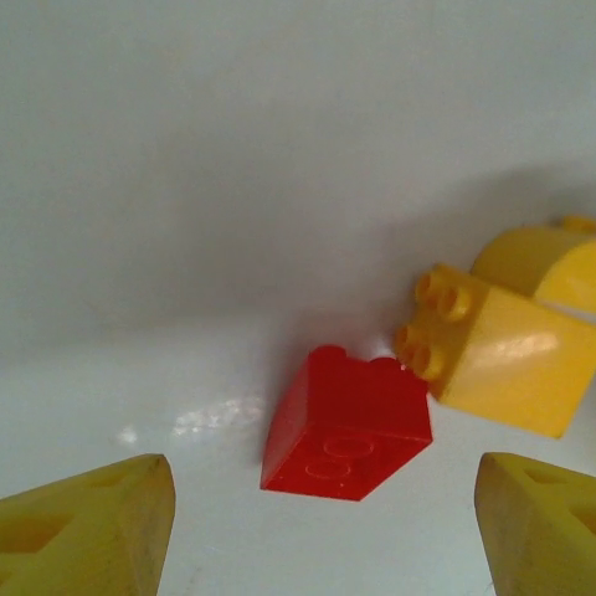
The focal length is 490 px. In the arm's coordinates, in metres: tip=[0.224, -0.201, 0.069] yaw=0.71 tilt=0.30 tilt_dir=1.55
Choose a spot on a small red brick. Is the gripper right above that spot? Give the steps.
Small red brick: pixel (347, 430)
Spot straight below the gripper: (305, 426)
Offset right in the image ≈ 0.009 m
Offset up in the image ≈ -0.001 m
Image right, in the arm's axes = (cos(yaw), sin(yaw)) = (cos(0.71), sin(0.71)) = (0.758, 0.652)
Image up, in the arm's axes = (-sin(yaw), cos(yaw)) = (-0.652, 0.758)
Move = offset right × image right + offset up × image up = 0.009 × (0.758, 0.652) + (-0.001) × (-0.652, 0.758) = (0.007, 0.005) m
Goal = tip + move = (0.224, -0.201) + (0.007, 0.005) = (0.231, -0.196) m
Distance to move = √(0.007² + 0.005²) = 0.009 m
Lined up (within 0.02 m)? 0.009 < 0.02, so yes
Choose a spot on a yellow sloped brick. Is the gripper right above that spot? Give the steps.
Yellow sloped brick: pixel (502, 354)
Spot straight below the gripper: (305, 426)
Offset right in the image ≈ 0.048 m
Offset up in the image ≈ 0.014 m
Image right, in the arm's axes = (cos(yaw), sin(yaw)) = (cos(0.71), sin(0.71)) = (0.758, 0.652)
Image up, in the arm's axes = (-sin(yaw), cos(yaw)) = (-0.652, 0.758)
Move = offset right × image right + offset up × image up = 0.048 × (0.758, 0.652) + 0.014 × (-0.652, 0.758) = (0.027, 0.042) m
Goal = tip + move = (0.224, -0.201) + (0.027, 0.042) = (0.251, -0.159) m
Distance to move = √(0.027² + 0.042²) = 0.050 m
Lined up (within 0.02 m)? 0.050 ≥ 0.02, so no
